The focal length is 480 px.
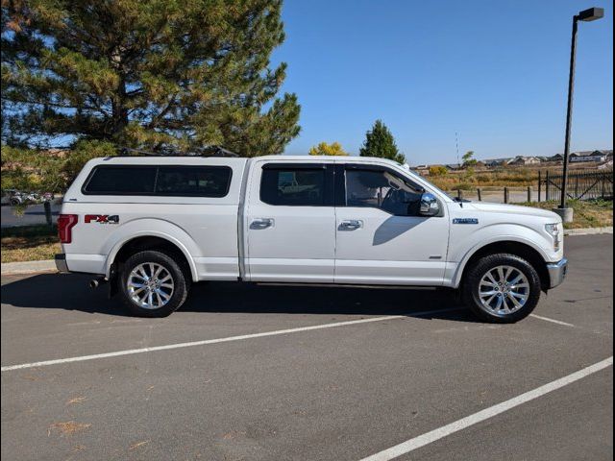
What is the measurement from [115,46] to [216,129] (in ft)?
8.94

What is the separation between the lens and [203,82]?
10.6 metres

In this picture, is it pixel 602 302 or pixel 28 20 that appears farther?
pixel 28 20

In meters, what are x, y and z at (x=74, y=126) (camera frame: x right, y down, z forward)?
(-5.09, -2.28, 10.50)

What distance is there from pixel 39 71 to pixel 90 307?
227 inches

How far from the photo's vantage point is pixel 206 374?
13.4 feet

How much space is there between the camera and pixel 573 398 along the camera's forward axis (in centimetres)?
359

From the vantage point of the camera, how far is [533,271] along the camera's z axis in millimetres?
5363

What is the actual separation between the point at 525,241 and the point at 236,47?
28.7ft

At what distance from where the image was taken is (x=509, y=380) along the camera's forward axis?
392 centimetres

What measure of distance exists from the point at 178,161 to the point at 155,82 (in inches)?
171

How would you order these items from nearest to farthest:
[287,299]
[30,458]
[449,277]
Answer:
[30,458] < [449,277] < [287,299]

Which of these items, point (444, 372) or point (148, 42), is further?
point (148, 42)

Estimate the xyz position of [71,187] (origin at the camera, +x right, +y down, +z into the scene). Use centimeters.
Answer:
(-287, -52, 584)

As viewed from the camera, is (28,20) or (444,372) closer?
(444,372)

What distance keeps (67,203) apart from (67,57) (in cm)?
444

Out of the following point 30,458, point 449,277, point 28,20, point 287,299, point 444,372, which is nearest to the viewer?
point 30,458

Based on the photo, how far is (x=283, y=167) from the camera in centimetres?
577

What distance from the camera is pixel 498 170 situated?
7306cm

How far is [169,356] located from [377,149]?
23.4m

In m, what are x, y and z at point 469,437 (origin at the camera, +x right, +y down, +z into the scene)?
(1.03, 1.32, 3.07)

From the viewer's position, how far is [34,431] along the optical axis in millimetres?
3160

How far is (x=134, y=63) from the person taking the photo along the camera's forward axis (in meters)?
10.4
